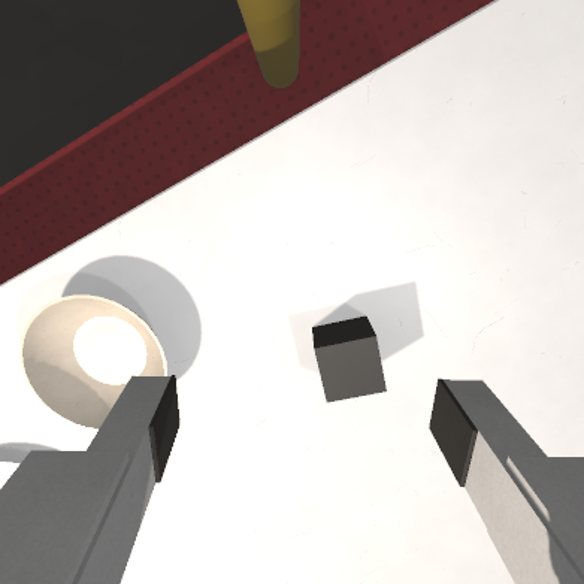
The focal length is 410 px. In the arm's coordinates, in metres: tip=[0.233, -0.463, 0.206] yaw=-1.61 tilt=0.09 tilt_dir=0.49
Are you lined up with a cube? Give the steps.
Cube: pixel (348, 359)
Spot straight below the gripper: (300, 254)
Offset right in the picture ≈ 0.043 m
Offset up in the picture ≈ -0.080 m
Picture right, in the arm's axes = (cos(yaw), sin(yaw)) = (cos(-1.61), sin(-1.61)) = (-0.039, -0.999)
Picture up, in the arm's axes = (-sin(yaw), cos(yaw)) = (0.999, -0.039)
Move = offset right × picture right + offset up × picture up = 0.043 × (-0.039, -0.999) + (-0.080) × (0.999, -0.039) = (-0.082, -0.040) m
New position = tip + move = (0.233, -0.463) + (-0.082, -0.040) = (0.151, -0.503) m
Distance to move = √((-0.082)² + (-0.040)²) = 0.091 m
Lined up (within 0.02 m)? 0.091 ≥ 0.02, so no
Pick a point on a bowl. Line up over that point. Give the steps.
Bowl: pixel (87, 356)
Spot straight below the gripper: (300, 254)
Offset right in the picture ≈ -0.216 m
Offset up in the picture ≈ -0.108 m
Picture right, in the arm's axes = (cos(yaw), sin(yaw)) = (cos(-1.61), sin(-1.61)) = (-0.039, -0.999)
Picture up, in the arm's axes = (-sin(yaw), cos(yaw)) = (0.999, -0.039)
Move = offset right × picture right + offset up × picture up = -0.216 × (-0.039, -0.999) + (-0.108) × (0.999, -0.039) = (-0.099, 0.220) m
New position = tip + move = (0.233, -0.463) + (-0.099, 0.220) = (0.134, -0.243) m
Distance to move = √((-0.099)² + 0.220²) = 0.241 m
Lined up to begin with (within 0.02 m)? 0.241 ≥ 0.02, so no
